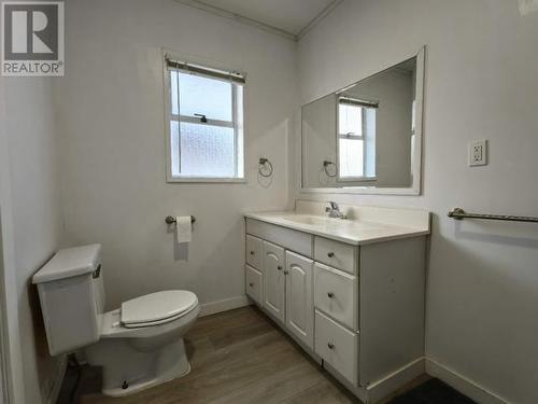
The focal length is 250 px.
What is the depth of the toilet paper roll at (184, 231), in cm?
190.1
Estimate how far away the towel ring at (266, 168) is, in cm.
230.7
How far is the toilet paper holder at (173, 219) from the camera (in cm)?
191.6
